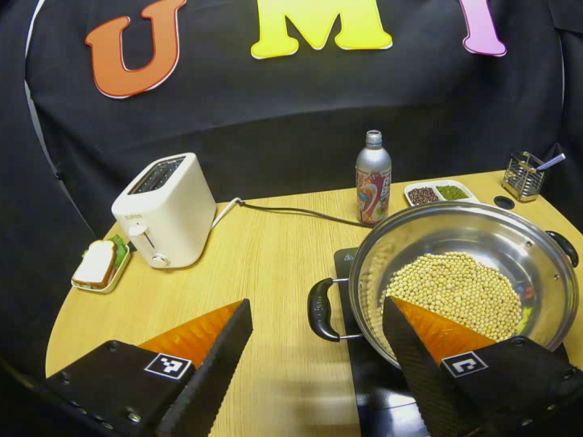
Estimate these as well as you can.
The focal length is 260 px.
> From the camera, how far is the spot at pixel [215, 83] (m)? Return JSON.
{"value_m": 0.495}
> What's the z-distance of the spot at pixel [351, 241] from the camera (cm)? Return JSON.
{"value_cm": 43.8}
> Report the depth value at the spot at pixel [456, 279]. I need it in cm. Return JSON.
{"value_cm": 26.1}
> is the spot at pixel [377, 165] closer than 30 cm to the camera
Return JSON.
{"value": false}
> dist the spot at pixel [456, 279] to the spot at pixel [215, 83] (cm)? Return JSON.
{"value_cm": 62.3}
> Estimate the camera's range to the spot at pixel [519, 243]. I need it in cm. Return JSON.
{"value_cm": 23.4}
